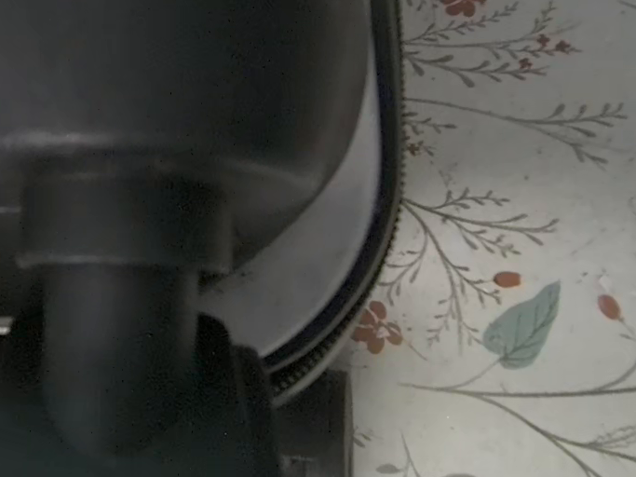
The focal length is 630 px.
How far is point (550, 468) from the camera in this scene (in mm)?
260

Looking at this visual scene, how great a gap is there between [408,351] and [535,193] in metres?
0.072

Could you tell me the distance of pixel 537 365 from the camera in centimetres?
26.3

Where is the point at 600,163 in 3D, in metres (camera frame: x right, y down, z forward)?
(0.095, -0.027, 0.267)

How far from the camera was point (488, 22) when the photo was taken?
272 millimetres

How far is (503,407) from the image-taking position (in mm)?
262

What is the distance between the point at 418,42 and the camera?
273 millimetres

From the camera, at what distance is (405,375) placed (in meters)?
0.264

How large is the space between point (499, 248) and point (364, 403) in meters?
0.074

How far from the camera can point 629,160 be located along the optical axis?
0.266 metres

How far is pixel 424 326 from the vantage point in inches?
10.45

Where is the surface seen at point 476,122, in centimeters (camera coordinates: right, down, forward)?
(5.6, -4.3, 27.0)

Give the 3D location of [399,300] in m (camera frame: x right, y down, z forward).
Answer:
(0.027, 0.021, 0.266)

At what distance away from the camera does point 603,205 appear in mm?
265
